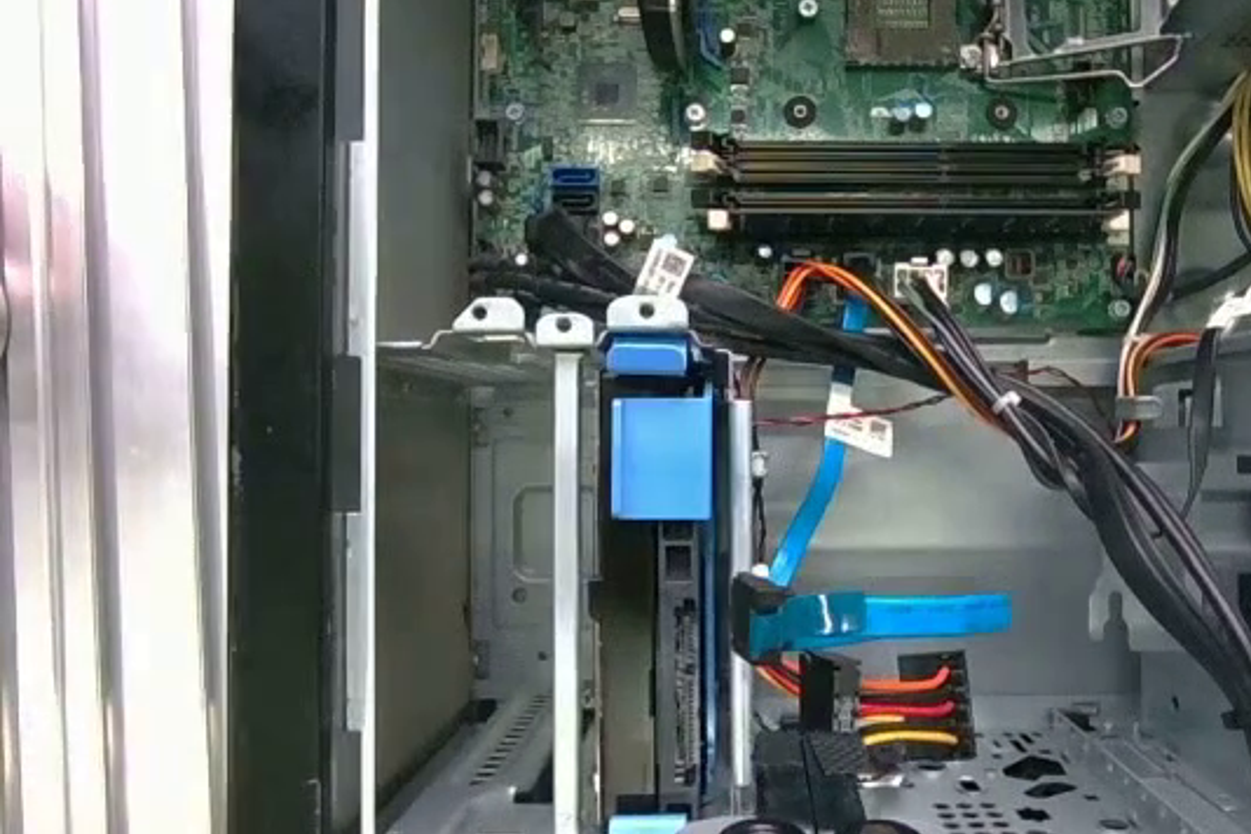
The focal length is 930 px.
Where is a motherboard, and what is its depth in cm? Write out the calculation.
Position in the image: (867, 57)
Edges: (475, 80), (1136, 89)
Size in the image = sqrt((1136 - 475)**2 + (89 - 80)**2) = 661 px
True size ~ 24.5 cm
Depth = focal length * true size / size in the image = 930 * 24.5 / 661 = 34.5 cm
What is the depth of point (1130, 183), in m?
0.34
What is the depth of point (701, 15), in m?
0.33
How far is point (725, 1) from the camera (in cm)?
34.5
